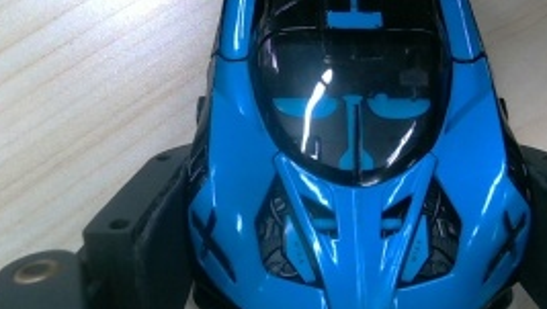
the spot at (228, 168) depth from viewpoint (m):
0.081
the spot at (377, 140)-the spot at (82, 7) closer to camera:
spot at (377, 140)
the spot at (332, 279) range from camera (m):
0.074
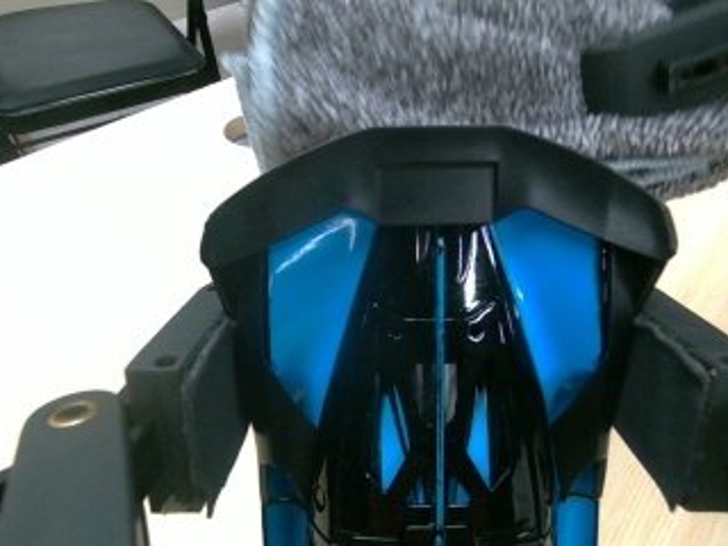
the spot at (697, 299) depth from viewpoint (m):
0.309
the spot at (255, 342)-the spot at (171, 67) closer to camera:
spot at (255, 342)
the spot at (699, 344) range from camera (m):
0.063
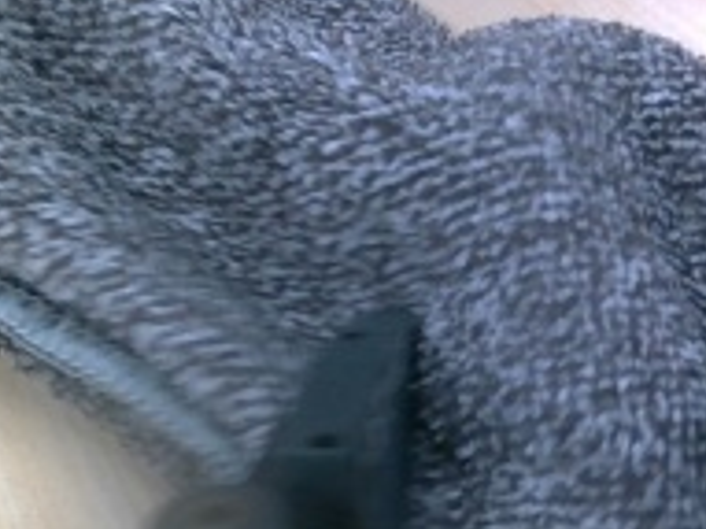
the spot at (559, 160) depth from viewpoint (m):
0.099
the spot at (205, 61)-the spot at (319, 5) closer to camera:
spot at (205, 61)
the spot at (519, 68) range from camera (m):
0.114
